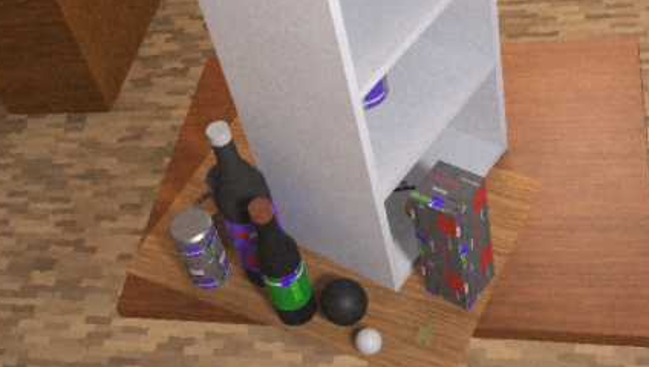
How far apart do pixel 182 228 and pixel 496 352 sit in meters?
1.047

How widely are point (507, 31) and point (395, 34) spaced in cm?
181.6

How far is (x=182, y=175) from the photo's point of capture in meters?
1.582

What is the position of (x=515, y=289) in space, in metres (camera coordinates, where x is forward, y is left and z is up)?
(1.310, -0.260, -0.146)

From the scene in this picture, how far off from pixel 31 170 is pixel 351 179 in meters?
1.913

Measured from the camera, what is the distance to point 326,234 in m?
1.348

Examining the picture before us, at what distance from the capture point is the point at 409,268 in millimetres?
1349

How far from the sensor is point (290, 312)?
1308mm

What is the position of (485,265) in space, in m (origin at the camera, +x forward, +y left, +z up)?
(1.293, -0.219, -0.111)

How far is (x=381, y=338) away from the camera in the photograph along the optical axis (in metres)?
1.294

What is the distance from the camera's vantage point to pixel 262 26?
41.99 inches

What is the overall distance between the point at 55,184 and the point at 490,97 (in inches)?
69.09

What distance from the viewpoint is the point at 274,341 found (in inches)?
89.04

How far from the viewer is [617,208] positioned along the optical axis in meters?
1.370

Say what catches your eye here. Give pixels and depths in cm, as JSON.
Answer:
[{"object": "bottle", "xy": [236, 196], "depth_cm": 124.5}, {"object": "box", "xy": [453, 233], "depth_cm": 117.8}, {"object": "ball", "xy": [343, 302], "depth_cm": 127.2}]
